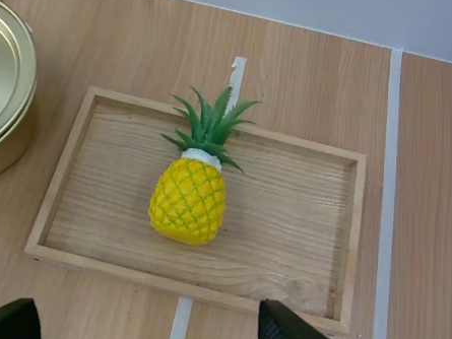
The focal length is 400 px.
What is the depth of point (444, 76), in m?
0.41
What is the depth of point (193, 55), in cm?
40.2
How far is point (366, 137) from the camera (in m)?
0.39
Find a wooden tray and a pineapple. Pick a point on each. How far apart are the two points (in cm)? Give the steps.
Wooden tray: at (284, 246), depth ≈ 33.8 cm
Pineapple: at (187, 202), depth ≈ 28.4 cm
Gap across the image ≈ 9.0 cm
Depth gap = 33.8 - 28.4 = 5.4 cm
Total distance = √(gap across the image² + depth gap²) = √(9.0² + 5.4²) = 10.5 cm
